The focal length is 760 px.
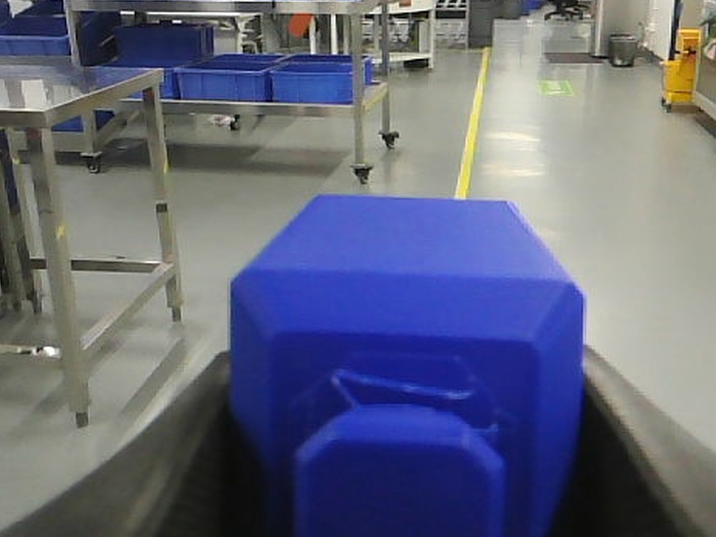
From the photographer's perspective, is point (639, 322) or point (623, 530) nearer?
point (623, 530)

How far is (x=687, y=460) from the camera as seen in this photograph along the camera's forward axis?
85mm

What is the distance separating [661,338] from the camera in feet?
7.389

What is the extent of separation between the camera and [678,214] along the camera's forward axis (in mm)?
3275

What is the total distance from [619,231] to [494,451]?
319.3 centimetres

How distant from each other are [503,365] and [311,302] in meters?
0.024

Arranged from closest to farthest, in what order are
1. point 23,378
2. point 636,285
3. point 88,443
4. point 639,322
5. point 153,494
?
1. point 153,494
2. point 88,443
3. point 23,378
4. point 639,322
5. point 636,285

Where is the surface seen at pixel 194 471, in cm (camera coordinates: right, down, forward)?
(-1.8, 2.2, 8.8)

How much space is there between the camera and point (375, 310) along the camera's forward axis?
9.3 cm

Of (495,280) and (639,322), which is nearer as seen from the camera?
(495,280)

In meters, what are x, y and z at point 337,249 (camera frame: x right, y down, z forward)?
(-0.003, -0.003, 0.107)

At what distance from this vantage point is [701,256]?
2.829 meters

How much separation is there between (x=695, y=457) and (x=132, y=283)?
8.935ft

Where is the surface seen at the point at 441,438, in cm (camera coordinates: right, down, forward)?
(0.9, 1.8, 8.3)

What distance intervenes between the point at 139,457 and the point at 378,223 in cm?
5.0

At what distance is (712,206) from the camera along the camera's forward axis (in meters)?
3.350

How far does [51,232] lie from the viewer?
1728mm

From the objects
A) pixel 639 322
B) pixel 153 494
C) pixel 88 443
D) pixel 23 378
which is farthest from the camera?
pixel 639 322

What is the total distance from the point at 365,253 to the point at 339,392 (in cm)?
2.2

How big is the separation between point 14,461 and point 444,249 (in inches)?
75.94

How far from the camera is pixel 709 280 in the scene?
2.623 m

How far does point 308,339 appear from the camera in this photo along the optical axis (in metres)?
0.091

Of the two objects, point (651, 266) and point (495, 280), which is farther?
point (651, 266)
